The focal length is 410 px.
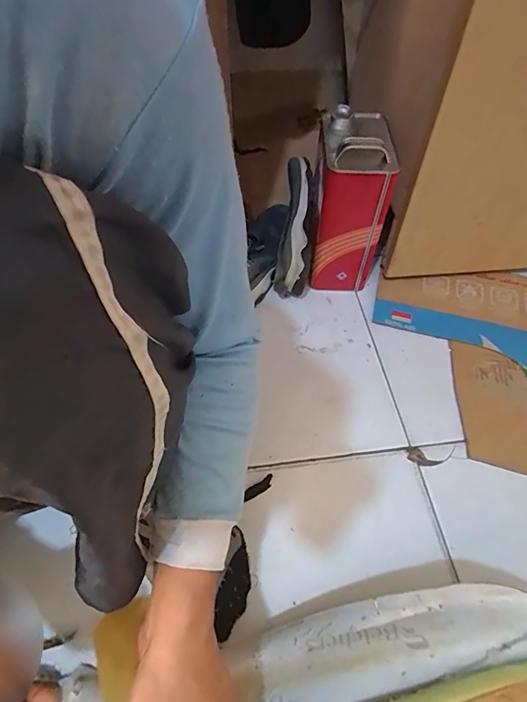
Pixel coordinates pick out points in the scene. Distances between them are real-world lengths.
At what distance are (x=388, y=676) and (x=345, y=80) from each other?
92.6 cm

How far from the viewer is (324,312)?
0.720m

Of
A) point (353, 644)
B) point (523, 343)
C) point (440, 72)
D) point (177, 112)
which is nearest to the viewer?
point (177, 112)

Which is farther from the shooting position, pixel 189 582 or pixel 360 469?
pixel 360 469

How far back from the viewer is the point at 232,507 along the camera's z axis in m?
0.314

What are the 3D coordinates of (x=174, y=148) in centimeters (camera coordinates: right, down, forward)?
(-4.1, -9.4, 18.8)

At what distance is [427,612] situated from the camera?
0.370 metres

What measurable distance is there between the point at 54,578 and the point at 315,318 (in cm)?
52.5

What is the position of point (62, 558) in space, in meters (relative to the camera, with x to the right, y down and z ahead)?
(-0.250, 0.258, 0.507)

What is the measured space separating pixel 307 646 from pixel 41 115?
0.440m

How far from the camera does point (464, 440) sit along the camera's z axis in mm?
585

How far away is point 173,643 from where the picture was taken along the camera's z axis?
269mm

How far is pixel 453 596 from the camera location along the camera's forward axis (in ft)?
1.226

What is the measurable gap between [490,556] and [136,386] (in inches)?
21.00

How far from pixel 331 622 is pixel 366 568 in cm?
12.2

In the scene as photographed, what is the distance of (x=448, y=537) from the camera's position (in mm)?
515

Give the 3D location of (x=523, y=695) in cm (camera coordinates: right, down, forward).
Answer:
(19.9, 26.5, 31.3)

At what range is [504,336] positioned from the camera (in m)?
0.683

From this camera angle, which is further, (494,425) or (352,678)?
(494,425)

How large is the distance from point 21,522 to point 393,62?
0.831 metres

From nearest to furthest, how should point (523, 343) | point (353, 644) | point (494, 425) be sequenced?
point (353, 644) < point (494, 425) < point (523, 343)

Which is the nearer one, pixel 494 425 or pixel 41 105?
pixel 41 105

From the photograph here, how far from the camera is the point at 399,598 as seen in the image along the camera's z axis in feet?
1.264
